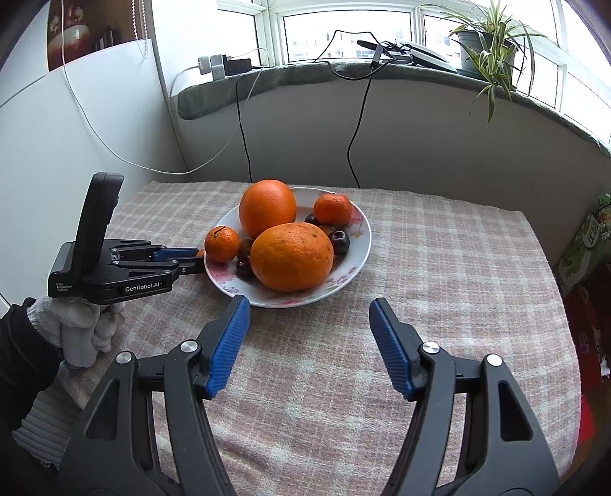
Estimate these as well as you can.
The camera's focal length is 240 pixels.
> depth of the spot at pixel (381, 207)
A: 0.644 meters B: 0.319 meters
B
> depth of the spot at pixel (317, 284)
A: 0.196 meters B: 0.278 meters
A
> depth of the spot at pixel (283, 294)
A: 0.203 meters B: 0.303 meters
A
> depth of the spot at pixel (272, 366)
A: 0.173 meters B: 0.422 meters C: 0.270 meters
A
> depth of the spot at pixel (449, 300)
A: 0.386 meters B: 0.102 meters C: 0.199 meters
C
